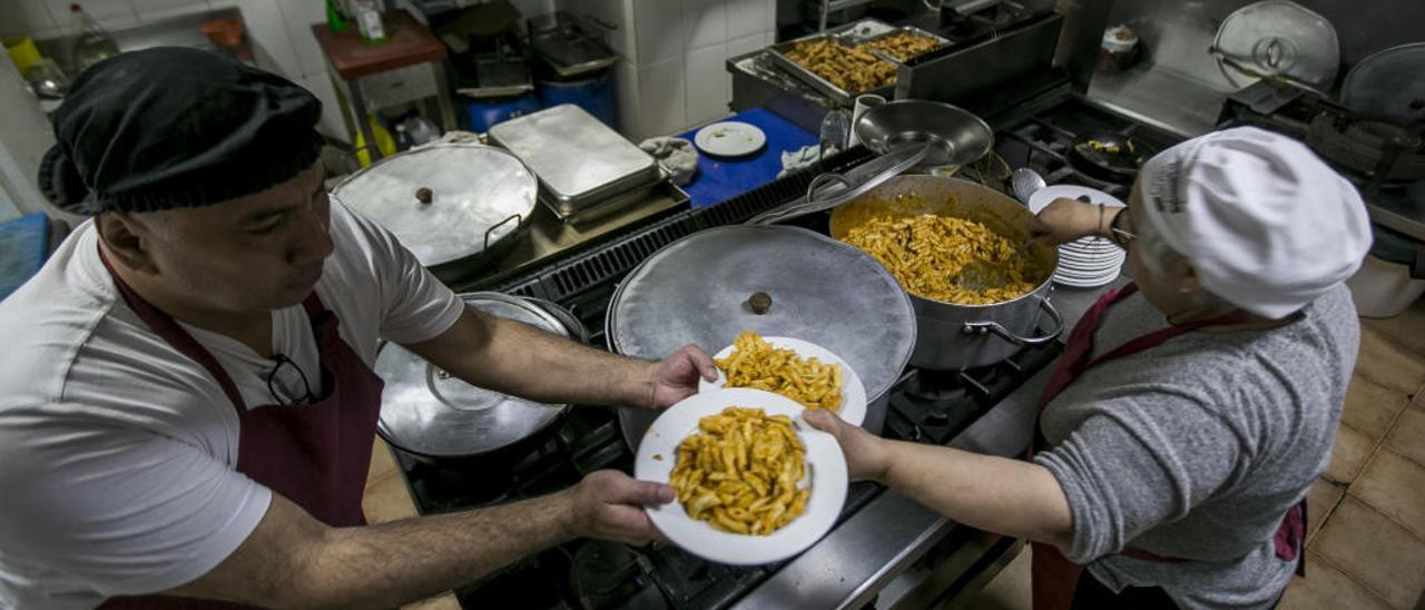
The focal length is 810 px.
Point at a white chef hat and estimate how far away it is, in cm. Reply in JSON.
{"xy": [1256, 218], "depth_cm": 91.8}
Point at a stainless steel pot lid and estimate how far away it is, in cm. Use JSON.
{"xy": [794, 288], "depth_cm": 137.8}
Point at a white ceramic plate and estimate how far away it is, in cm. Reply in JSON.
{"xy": [733, 542], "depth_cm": 97.1}
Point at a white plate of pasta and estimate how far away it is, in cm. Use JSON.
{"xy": [743, 476], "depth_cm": 102.1}
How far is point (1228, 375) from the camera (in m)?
0.996
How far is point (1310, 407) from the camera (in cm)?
101.3
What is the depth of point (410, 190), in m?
1.836
